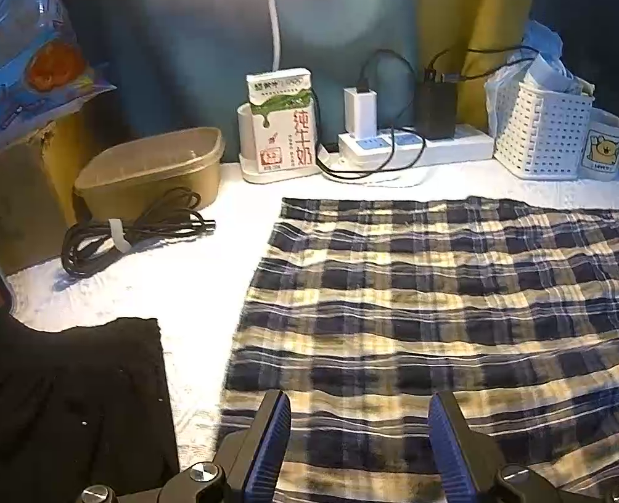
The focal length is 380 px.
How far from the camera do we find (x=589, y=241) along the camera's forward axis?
0.805 feet

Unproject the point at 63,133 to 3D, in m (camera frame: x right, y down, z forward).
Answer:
(-0.251, -0.128, 0.312)

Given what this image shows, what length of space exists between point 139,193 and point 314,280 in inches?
8.10

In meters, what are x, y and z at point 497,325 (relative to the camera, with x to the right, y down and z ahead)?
(0.116, 0.044, 0.211)

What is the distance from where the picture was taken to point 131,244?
32.9 centimetres

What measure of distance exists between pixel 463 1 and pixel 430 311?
35.7 cm

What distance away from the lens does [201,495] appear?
6.6 cm

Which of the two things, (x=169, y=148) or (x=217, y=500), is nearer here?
(x=217, y=500)

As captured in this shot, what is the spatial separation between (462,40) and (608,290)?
0.325 m

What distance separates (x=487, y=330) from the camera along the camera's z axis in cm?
20.9

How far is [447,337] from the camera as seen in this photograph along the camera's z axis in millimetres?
210

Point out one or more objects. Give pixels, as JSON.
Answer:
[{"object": "black garment", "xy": [30, 428]}, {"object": "coiled cable", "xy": [129, 234]}]

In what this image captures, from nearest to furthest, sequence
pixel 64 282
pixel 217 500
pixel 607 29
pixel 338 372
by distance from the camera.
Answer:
pixel 217 500
pixel 338 372
pixel 64 282
pixel 607 29

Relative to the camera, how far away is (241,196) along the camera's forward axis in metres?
0.393

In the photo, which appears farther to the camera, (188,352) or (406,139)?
(406,139)

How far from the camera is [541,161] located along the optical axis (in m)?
0.368

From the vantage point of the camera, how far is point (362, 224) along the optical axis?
0.312 meters

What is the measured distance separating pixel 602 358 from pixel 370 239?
191 mm
